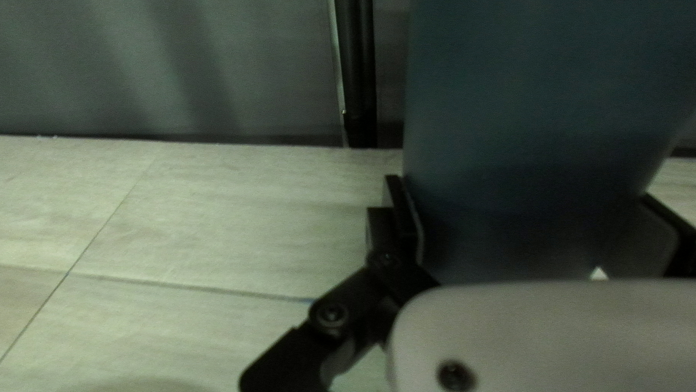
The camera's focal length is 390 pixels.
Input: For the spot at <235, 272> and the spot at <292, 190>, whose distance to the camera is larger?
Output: spot at <292, 190>
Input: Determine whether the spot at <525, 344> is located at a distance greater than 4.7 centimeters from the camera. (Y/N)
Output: Y
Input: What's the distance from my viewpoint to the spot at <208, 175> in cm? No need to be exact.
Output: 34
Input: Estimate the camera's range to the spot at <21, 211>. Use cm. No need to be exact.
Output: 32
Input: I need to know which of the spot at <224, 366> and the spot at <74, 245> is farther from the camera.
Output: spot at <74, 245>
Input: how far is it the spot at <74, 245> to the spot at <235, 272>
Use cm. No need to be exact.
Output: 13
